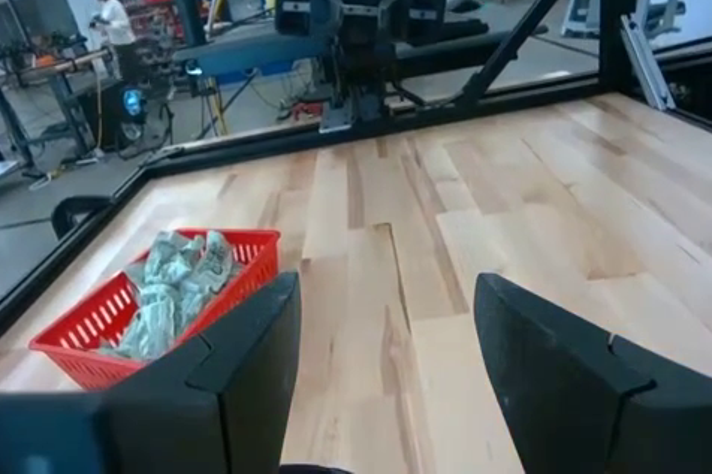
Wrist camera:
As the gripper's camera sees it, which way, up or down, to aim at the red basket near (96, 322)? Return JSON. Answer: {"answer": "down"}
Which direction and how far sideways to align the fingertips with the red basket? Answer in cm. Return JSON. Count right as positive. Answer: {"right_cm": -18.1}
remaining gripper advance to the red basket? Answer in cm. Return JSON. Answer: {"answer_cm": 18.6}
